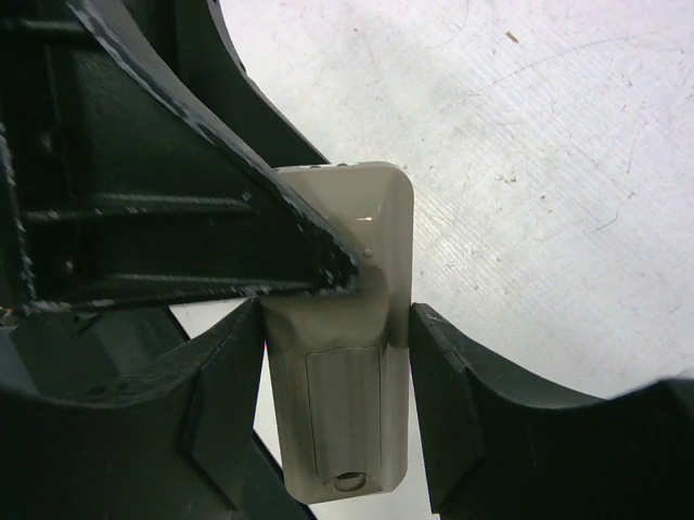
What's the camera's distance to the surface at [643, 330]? About 274 mm from the camera.
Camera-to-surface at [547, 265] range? Around 293 mm.
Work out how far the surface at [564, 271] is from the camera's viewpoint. Its depth is about 290 mm.
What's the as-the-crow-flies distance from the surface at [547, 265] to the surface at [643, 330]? It's about 71 mm.
